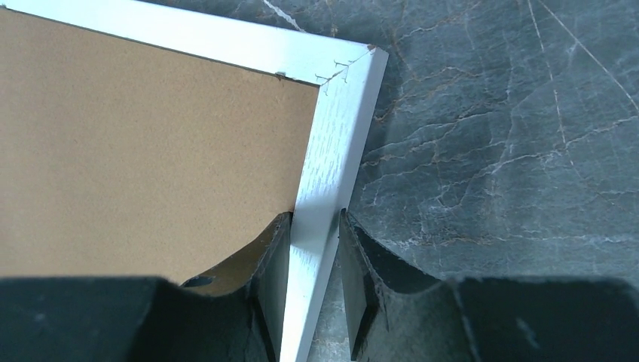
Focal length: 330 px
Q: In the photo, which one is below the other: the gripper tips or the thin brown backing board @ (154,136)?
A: the gripper tips
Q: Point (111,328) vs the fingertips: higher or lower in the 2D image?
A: lower
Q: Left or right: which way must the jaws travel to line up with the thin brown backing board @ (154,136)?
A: left
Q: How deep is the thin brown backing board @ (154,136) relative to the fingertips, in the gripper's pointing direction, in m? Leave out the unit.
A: 0.055
